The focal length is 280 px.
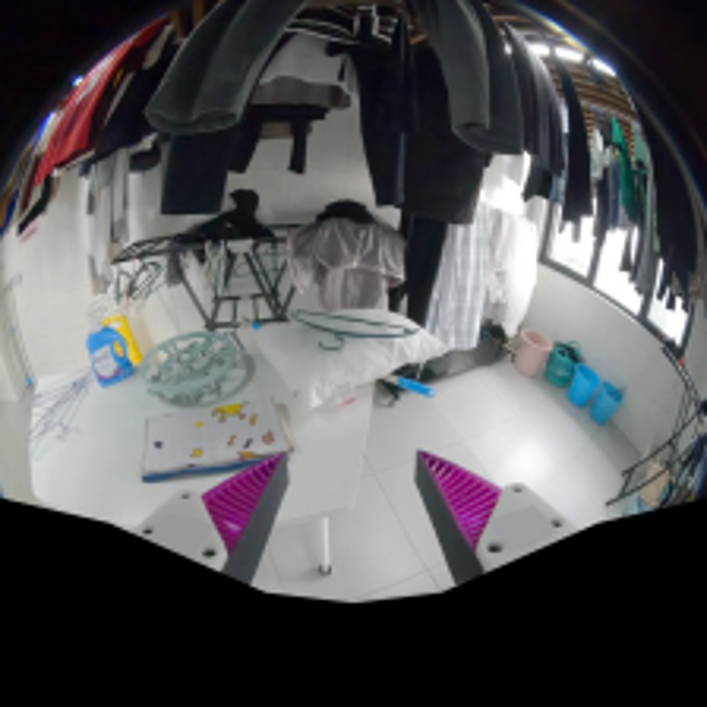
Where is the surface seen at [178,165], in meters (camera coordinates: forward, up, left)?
(0.351, 0.361, 0.339)

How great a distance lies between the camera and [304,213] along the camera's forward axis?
1.680 meters

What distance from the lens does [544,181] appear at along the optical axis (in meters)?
1.147

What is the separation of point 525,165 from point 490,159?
0.837m

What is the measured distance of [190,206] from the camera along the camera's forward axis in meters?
0.417

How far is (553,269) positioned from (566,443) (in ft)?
7.583

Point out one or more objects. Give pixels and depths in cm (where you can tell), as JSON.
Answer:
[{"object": "folded white cloth towel", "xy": [222, 433], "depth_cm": 55.5}, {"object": "pale white floor", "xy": [415, 456]}, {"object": "grey garment", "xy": [342, 254], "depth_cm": 123.7}]

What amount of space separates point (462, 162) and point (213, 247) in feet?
4.175

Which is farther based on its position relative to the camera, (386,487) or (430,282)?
(430,282)

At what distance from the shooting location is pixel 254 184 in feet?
4.718

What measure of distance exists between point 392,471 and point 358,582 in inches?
27.51

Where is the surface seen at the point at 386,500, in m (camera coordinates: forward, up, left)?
(1.296, -0.775, -0.173)

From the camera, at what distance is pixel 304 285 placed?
127.3 centimetres

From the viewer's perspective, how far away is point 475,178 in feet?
3.629

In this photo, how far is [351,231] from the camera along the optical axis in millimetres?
1260

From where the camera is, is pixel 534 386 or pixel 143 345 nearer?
pixel 143 345

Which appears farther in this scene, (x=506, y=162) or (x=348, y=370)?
(x=506, y=162)

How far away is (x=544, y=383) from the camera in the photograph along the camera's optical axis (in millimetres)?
2437
